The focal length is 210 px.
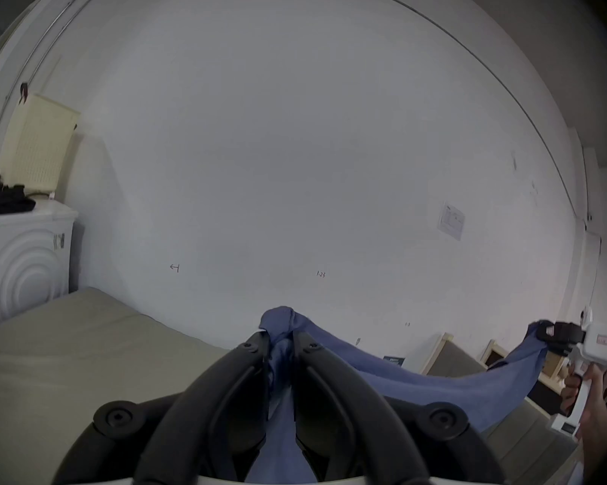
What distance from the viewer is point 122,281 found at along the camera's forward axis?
0.806 meters

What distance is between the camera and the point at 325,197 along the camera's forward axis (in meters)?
0.931

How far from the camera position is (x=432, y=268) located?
1.070 meters

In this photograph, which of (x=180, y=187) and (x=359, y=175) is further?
(x=359, y=175)

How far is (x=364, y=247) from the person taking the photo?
98.6 cm

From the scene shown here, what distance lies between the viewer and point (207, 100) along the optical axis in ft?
2.604

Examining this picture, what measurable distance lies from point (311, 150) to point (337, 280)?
60.0 centimetres

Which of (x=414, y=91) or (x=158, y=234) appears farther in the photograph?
(x=414, y=91)

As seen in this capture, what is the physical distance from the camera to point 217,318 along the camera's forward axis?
90.4 cm

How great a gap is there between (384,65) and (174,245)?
148.2 centimetres

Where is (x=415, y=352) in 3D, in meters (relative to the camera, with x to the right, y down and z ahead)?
(0.720, 0.687, 1.125)

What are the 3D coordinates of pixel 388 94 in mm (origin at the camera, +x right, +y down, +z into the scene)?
(480, -790, 927)

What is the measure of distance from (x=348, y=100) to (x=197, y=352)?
1.346 metres

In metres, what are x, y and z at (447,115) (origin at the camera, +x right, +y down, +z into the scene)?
(0.930, -0.784, 1.001)

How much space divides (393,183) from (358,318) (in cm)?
69.0

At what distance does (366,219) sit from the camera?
3.189ft

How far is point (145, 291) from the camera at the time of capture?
83.3cm

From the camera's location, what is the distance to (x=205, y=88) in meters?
0.782

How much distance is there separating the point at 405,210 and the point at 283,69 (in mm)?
927

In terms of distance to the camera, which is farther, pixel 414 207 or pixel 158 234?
pixel 414 207

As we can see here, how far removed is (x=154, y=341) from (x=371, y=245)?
1042 mm
